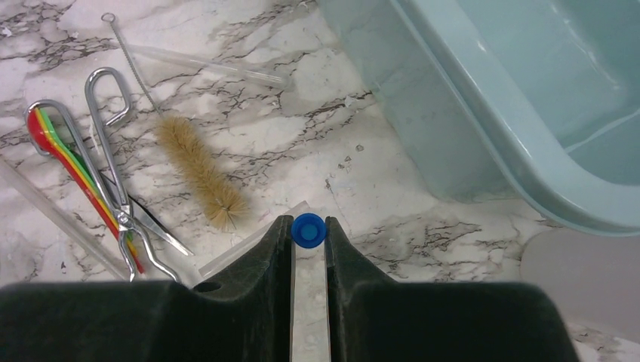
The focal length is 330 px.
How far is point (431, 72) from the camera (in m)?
0.120
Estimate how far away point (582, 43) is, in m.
0.246
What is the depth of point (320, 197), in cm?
23.2
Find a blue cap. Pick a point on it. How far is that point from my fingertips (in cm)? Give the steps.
Where the fingertips would meet: at (310, 224), depth: about 14.9 cm
Blue cap: at (307, 228), depth: about 12.1 cm
Ahead = object depth - fingertip depth = 12.1 - 14.9 = -2.8 cm
Right of the fingertips: about 0.0 cm
Down from the fingertips: about -0.2 cm
Straight-line distance = sqrt(ahead^2 + right^2 + down^2) = sqrt((-2.8)^2 + 0.0^2 + (-0.2)^2) = 2.8 cm
